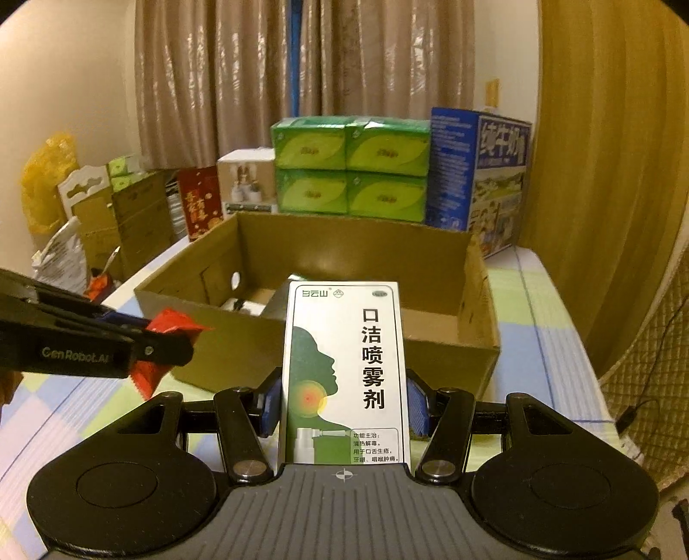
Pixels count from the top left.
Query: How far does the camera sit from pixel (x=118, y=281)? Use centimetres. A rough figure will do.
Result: 105
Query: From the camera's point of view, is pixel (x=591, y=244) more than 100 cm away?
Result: No.
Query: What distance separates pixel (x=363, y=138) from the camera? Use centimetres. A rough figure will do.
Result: 47
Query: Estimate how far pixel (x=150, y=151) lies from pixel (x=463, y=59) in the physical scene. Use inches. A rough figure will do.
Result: 70
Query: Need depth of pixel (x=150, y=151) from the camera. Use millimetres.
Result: 1556
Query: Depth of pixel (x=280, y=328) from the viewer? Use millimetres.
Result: 241
